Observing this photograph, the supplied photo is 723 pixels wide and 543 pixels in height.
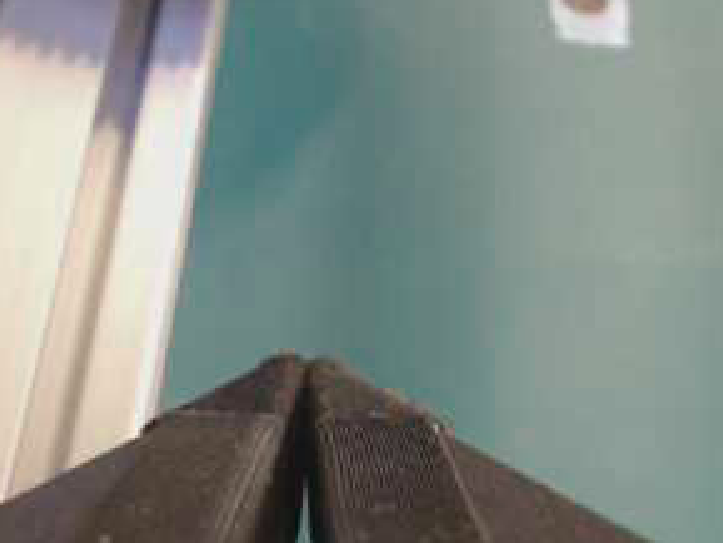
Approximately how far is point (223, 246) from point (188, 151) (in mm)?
26

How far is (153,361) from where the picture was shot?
0.957 feet

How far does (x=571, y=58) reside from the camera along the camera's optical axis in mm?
381

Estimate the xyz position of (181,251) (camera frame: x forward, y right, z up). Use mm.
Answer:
(307, -35, 4)

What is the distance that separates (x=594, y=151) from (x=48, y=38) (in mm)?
124

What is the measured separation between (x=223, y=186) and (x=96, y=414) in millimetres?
76

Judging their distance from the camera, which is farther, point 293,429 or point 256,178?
point 256,178

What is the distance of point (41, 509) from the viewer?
11.5 cm

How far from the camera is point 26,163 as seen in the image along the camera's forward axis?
0.311 meters

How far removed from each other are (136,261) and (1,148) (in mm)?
38

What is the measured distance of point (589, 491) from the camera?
31.0 centimetres

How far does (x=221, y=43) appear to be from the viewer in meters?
0.365

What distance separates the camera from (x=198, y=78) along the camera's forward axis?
0.326 m

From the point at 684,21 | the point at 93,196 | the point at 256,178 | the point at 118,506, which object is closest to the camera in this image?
the point at 118,506

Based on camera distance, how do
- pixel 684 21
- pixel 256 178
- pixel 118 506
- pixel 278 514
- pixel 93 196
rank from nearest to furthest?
pixel 118 506
pixel 278 514
pixel 93 196
pixel 256 178
pixel 684 21

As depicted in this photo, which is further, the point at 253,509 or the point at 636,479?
the point at 636,479

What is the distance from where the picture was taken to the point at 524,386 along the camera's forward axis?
322 millimetres

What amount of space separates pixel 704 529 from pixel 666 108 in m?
0.111

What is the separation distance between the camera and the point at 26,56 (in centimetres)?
32.8

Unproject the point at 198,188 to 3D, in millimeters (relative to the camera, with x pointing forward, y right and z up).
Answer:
(340, -35, 18)

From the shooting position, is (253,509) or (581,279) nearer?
(253,509)

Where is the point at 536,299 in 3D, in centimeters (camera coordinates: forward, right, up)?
(33.5, 3.7, -0.6)

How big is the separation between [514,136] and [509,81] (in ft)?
0.057
